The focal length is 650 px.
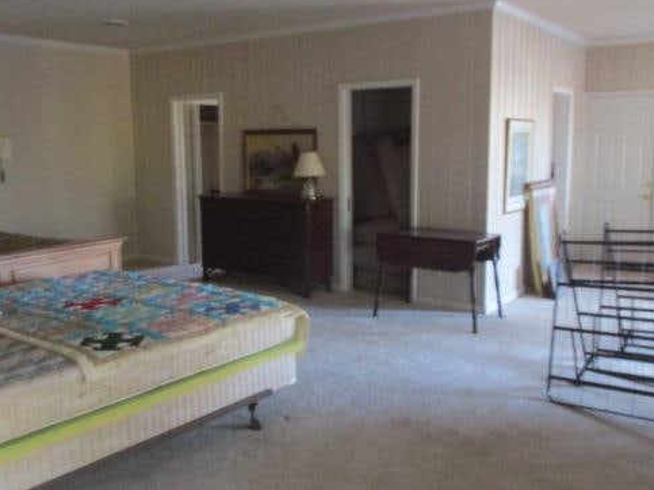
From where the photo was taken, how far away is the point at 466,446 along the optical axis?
305 cm

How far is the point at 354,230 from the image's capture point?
6.15 m

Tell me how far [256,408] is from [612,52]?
5802 mm

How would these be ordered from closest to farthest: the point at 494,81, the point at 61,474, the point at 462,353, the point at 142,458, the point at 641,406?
the point at 61,474 → the point at 142,458 → the point at 641,406 → the point at 462,353 → the point at 494,81

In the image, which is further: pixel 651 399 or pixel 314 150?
pixel 314 150

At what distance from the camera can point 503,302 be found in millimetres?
5608

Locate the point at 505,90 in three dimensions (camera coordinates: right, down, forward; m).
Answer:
(1.47, -1.28, 5.32)

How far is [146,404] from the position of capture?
8.61 feet

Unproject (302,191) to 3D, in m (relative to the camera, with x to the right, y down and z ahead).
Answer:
(-0.23, -0.50, 6.04)

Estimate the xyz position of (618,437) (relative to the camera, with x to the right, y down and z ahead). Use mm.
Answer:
(1384, 917, 3122)

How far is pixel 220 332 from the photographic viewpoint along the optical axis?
2.92 metres

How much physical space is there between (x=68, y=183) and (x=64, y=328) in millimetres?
4429

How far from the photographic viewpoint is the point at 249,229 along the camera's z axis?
6.02 metres

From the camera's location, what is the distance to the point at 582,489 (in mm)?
2676

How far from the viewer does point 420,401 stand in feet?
11.6

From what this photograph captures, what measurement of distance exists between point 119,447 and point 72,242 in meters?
2.13

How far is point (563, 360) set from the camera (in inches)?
164

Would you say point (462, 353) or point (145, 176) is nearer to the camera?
point (462, 353)

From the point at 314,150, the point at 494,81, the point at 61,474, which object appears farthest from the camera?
the point at 314,150

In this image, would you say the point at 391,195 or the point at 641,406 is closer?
the point at 641,406

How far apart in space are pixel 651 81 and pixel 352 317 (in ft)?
14.0

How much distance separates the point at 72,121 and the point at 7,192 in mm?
1054

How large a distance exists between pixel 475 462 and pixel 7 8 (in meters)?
4.75
